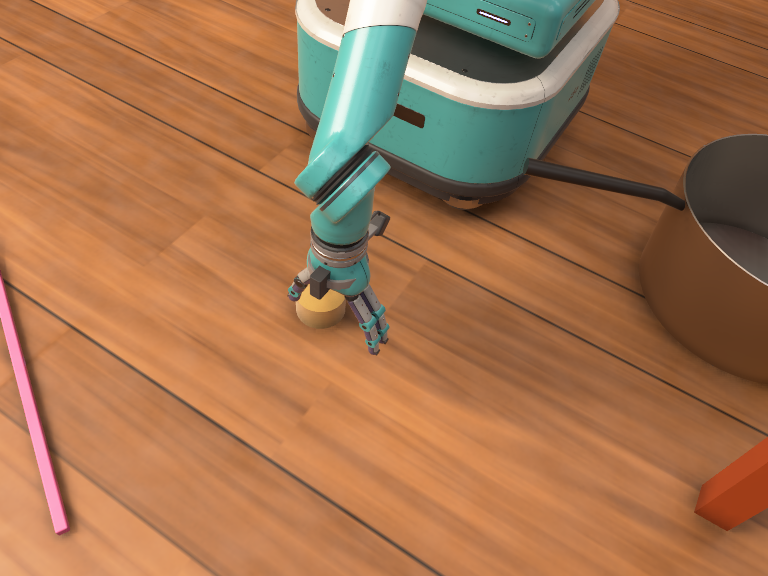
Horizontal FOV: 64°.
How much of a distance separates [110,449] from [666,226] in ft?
2.59

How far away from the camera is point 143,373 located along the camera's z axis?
79.1 cm

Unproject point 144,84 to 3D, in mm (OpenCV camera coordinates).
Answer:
(-453, -385, 1162)

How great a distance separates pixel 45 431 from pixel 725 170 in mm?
1031

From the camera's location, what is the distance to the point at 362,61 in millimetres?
530

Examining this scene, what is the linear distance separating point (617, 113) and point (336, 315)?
0.76 metres

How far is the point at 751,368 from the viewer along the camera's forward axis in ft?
2.75

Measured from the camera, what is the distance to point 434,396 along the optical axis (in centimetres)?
80.6

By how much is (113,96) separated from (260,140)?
11.69 inches

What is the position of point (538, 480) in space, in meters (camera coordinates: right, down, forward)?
(0.188, 0.234, 0.747)

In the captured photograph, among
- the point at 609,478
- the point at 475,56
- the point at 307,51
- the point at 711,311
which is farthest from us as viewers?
the point at 307,51

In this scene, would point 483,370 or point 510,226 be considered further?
point 510,226

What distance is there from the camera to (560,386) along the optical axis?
83.1cm

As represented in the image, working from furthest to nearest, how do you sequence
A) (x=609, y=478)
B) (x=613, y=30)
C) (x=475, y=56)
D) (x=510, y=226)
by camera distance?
(x=613, y=30), (x=510, y=226), (x=475, y=56), (x=609, y=478)

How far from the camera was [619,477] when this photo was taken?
758mm

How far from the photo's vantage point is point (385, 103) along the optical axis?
542 mm

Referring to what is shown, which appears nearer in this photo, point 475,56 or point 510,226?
point 475,56

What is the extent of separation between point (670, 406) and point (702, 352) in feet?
0.33

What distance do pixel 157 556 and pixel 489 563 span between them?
0.36m

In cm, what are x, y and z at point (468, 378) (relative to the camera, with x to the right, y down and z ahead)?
(11.4, 12.2, 82.7)

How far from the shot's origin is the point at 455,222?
1.01 meters

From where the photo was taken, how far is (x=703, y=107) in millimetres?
1270

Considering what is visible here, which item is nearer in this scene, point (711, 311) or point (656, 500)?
point (656, 500)
